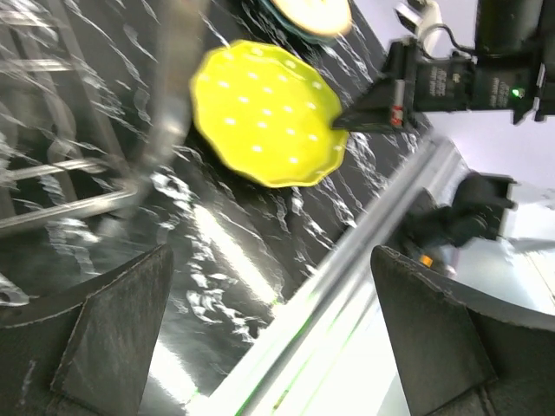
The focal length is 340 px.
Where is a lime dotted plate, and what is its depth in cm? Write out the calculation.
Location: (266, 108)
Opposite edges: (217, 49), (319, 179)
Span in pixels = sqrt((319 - 217)**2 + (179 - 49)**2) = 165 px
Actual span ~ 19.8 cm
Depth = focal length * actual span / span in pixels = 340 * 19.8 / 165 = 40.8 cm
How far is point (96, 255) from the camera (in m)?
0.280
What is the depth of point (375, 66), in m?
0.643
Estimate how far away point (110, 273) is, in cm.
10.7
